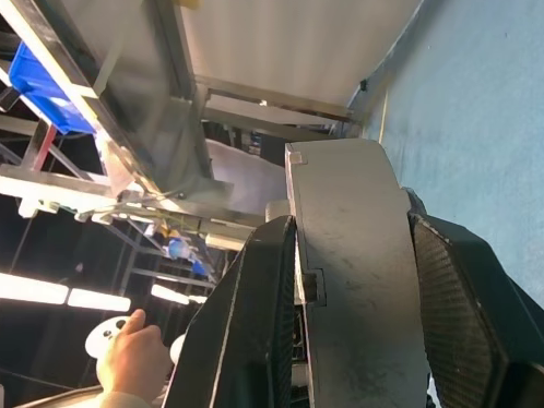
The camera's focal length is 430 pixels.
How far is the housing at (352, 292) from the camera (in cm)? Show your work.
True span ≈ 2.4 cm
Opposite edges: (301, 298), (418, 286)
Apparent span = √((418 - 301)² + (298 - 286)²) = 118 px
Depth = focal length × true span / apparent span = 430 × 2.4 / 118 = 8.7 cm
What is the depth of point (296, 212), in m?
0.098
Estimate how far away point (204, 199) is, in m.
1.034
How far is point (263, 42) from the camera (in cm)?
91.9
